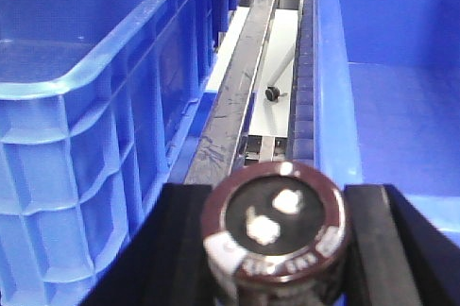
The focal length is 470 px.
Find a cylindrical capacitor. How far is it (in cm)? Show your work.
Pixel: (276, 229)
Endpoints: (205, 247), (346, 247)
Apparent size = 346 − 205 = 141 px
Physical size ≈ 2.7 cm
Distance from the camera = focal length × physical size / apparent size = 470 × 2.7 / 141 = 9.0 cm
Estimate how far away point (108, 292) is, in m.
0.080
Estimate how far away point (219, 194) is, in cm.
9.8
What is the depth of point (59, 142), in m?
0.245
